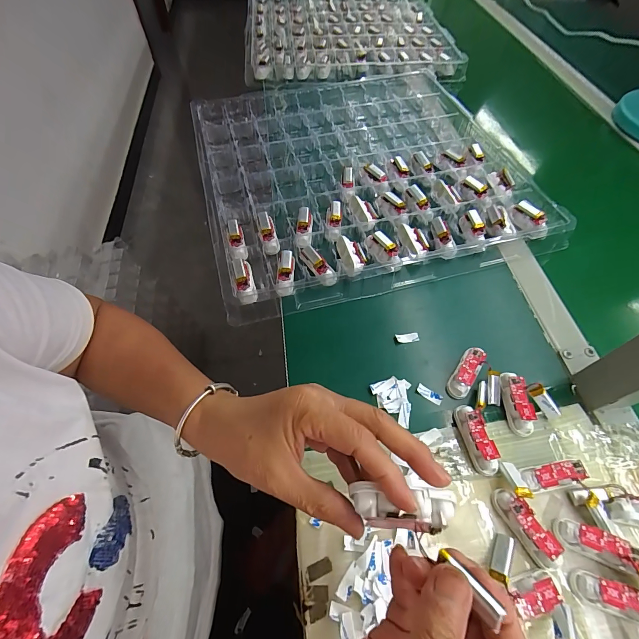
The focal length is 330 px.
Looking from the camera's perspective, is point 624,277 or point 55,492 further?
point 624,277

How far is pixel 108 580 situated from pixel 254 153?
0.549m

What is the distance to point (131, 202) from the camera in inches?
58.89

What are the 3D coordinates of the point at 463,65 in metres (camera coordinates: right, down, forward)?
(0.299, -0.526, 0.688)

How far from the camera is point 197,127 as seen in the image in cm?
55.5

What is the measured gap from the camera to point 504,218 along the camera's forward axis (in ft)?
1.469

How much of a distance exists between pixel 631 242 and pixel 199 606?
109.0cm

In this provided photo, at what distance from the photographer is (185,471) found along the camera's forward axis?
376 millimetres

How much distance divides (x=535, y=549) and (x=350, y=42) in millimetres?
990

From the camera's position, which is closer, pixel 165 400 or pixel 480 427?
pixel 165 400

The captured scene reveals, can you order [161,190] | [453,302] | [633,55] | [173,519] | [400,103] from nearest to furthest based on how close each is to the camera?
[173,519], [453,302], [400,103], [633,55], [161,190]

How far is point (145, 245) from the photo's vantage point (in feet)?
4.721

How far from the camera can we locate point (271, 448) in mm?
202

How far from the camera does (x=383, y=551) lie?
10.60 inches

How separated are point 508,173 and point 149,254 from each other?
1.371 meters

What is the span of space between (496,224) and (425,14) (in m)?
0.742

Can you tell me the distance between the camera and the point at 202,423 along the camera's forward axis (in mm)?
233

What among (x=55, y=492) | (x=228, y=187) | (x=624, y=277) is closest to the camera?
(x=55, y=492)

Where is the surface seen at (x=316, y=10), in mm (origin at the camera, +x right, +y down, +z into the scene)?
(-8, -809, 869)

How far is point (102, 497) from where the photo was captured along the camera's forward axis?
23.6 centimetres

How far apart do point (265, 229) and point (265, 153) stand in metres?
0.189

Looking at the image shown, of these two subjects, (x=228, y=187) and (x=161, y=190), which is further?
(x=161, y=190)

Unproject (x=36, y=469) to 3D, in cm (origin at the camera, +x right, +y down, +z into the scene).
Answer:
(-18.0, 9.6, 21.1)
